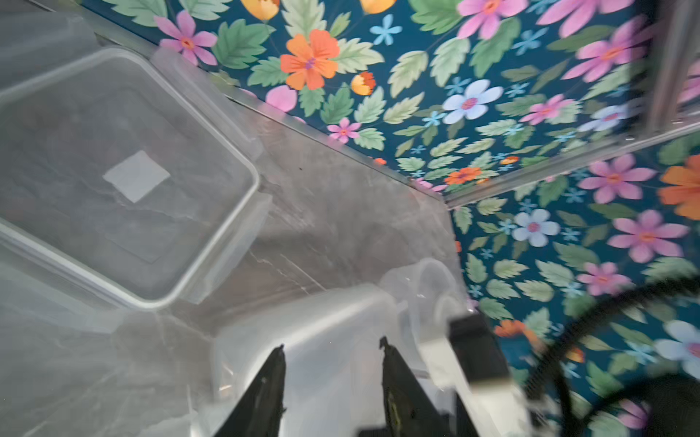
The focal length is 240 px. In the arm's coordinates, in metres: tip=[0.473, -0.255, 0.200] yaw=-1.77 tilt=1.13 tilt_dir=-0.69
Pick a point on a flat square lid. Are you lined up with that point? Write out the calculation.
Flat square lid: pixel (132, 178)
Going straight down, the gripper lands at: (195, 353)
Error right in the picture ≈ -0.082 m
Error up in the picture ≈ 0.128 m
Picture right, in the arm's axes = (cos(yaw), sin(yaw)) = (cos(-1.77), sin(-1.77)) = (-0.198, -0.980)
Picture up, in the arm's axes = (-sin(yaw), cos(yaw)) = (0.980, -0.198)
Move = error right × picture right + error up × picture up = -0.082 × (-0.198, -0.980) + 0.128 × (0.980, -0.198) = (0.142, 0.055) m
Target = tip + move = (0.473, -0.255) + (0.142, 0.055) = (0.615, -0.200) m
Distance to move = √(0.142² + 0.055²) = 0.152 m
Lined up (within 0.02 m)? 0.152 ≥ 0.02, so no
